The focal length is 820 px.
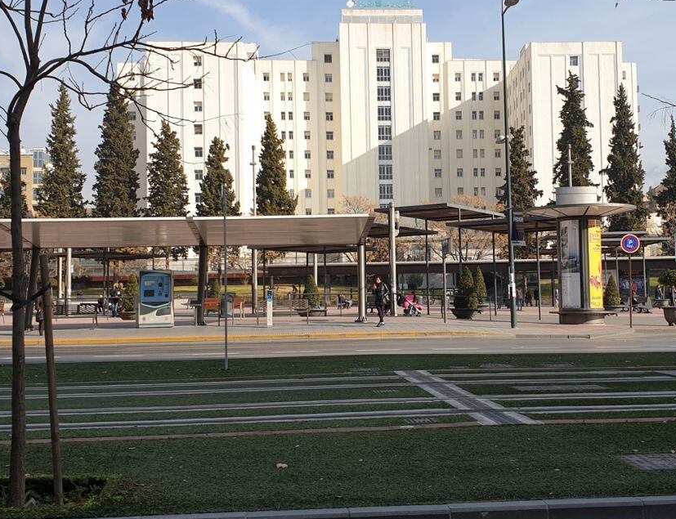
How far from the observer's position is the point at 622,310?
4009 centimetres

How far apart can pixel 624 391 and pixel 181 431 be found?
642 centimetres

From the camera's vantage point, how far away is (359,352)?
19134 millimetres

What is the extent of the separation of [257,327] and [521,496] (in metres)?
23.9

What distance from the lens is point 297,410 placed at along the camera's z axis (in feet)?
33.6

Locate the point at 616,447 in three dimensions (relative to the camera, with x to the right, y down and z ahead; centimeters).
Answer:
(257, 173, 758)

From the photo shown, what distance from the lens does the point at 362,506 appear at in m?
5.68

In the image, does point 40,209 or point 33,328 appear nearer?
point 33,328

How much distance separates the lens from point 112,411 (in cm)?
1057

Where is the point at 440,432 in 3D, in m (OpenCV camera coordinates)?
(1.06, 1.77, 8.47)

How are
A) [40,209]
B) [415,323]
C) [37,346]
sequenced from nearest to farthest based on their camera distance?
[37,346]
[415,323]
[40,209]

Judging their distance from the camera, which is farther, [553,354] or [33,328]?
[33,328]

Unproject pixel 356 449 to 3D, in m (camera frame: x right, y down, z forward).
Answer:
(0.17, 1.74, 7.63)

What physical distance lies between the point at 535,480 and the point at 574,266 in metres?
23.7

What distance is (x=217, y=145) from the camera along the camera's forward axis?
7150cm

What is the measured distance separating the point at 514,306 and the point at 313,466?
21351mm

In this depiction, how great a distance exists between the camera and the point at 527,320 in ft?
106

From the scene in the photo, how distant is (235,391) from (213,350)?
371 inches

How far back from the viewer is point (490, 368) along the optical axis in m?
14.9

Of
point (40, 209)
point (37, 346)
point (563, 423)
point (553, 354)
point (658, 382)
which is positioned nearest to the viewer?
point (563, 423)

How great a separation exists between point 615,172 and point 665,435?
68.0 metres

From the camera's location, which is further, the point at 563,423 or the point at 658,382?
the point at 658,382

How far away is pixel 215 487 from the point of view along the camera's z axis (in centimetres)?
631
